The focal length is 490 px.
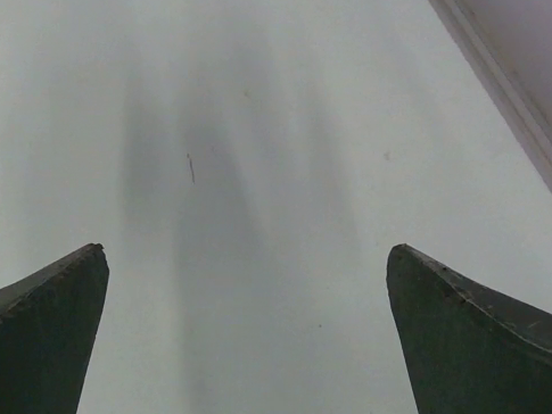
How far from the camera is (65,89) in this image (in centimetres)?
37.0

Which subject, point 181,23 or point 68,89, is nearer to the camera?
point 68,89

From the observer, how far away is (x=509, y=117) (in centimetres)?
39.2

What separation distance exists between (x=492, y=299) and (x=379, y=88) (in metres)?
0.32

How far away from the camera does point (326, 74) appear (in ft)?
1.32

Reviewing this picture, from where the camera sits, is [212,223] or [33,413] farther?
[212,223]

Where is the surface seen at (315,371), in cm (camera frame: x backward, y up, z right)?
(-27.1, -9.0, 2.1)

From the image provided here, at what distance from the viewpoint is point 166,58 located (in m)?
0.40

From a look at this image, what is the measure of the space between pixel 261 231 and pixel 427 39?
0.814ft

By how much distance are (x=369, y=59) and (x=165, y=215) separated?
8.75 inches

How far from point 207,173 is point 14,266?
5.33 inches

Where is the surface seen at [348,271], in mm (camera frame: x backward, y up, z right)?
(-306, -39, 44)

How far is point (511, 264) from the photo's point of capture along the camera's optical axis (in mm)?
319

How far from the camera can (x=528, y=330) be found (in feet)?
0.28

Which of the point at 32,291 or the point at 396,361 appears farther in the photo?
the point at 396,361

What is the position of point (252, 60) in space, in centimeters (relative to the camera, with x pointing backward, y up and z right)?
(-40.3, 12.1, -2.0)

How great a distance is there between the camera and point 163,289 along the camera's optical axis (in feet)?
0.94

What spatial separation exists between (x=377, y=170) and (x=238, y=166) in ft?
0.32

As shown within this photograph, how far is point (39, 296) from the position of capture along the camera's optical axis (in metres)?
0.10

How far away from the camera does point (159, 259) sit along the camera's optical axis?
29.8 centimetres

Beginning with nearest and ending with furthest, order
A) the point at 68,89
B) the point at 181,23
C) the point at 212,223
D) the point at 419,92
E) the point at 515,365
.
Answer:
the point at 515,365 < the point at 212,223 < the point at 68,89 < the point at 419,92 < the point at 181,23

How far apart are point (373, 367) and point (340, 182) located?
0.13 metres

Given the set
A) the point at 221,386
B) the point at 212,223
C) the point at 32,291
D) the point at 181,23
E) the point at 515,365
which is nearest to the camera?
the point at 515,365
